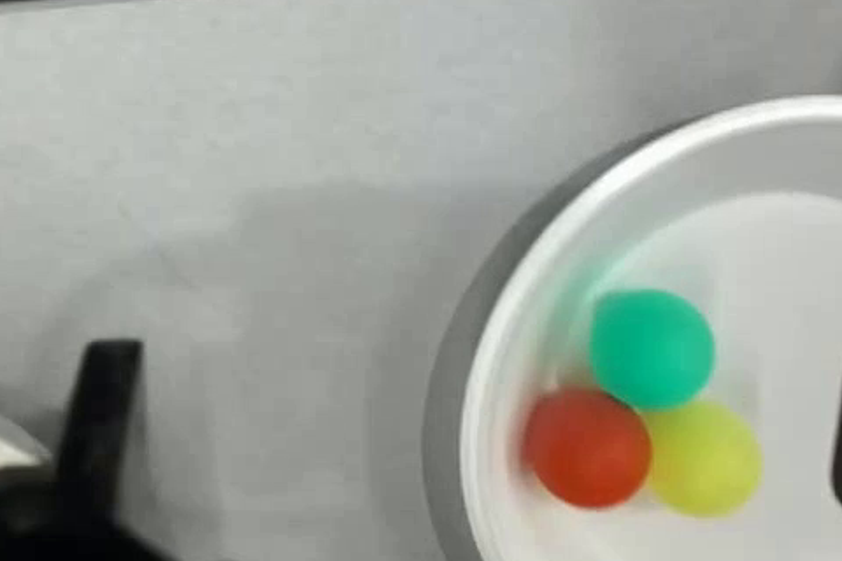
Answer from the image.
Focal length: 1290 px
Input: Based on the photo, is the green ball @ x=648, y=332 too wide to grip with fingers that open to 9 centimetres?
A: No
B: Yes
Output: A
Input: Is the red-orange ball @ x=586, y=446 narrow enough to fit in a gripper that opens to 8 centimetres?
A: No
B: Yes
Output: B
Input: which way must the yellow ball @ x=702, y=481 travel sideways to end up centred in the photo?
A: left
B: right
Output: A
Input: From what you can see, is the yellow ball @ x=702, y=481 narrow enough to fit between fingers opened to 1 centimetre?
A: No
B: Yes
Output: A
